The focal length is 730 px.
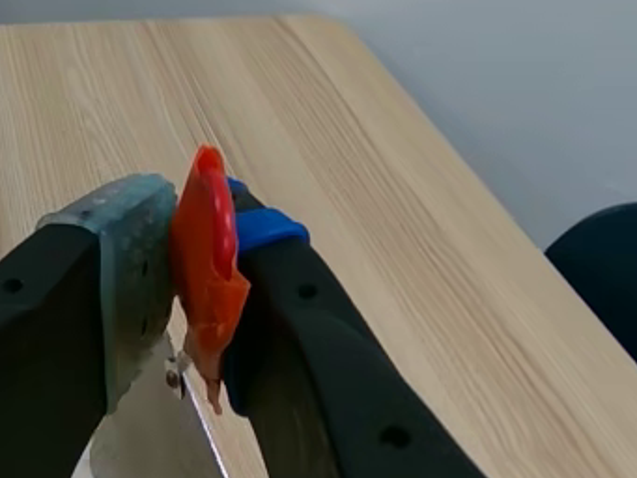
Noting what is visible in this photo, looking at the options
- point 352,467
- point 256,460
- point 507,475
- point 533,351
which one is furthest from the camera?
point 533,351

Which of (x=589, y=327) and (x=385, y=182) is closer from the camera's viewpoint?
(x=589, y=327)

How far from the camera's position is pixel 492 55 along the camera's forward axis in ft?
2.60

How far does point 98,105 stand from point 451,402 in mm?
370

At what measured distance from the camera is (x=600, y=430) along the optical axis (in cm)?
49.0

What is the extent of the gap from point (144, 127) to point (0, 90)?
128mm

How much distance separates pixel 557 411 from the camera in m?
0.49

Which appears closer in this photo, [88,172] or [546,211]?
[88,172]

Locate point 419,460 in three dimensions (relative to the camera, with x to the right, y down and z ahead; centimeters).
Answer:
(0.9, 1.9, 6.6)

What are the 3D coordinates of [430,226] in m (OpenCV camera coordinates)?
(0.088, -0.010, 0.593)

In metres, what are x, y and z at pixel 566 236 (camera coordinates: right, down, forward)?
(0.196, -0.003, 0.602)

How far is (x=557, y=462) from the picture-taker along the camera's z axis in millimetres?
466

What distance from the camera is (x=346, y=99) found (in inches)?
27.34

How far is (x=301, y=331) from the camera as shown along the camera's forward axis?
0.272 feet

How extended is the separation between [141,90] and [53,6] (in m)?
0.31

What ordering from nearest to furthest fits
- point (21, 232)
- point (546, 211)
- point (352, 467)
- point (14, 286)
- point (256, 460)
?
point (352, 467), point (14, 286), point (256, 460), point (21, 232), point (546, 211)

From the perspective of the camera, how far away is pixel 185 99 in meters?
0.64

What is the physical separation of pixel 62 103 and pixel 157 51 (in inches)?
4.88

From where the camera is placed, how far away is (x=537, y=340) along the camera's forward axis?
1.745ft

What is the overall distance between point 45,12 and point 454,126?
1.683 feet

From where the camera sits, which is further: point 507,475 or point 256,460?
point 507,475

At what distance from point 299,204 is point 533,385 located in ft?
0.70

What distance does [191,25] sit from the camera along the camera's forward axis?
73.0 cm
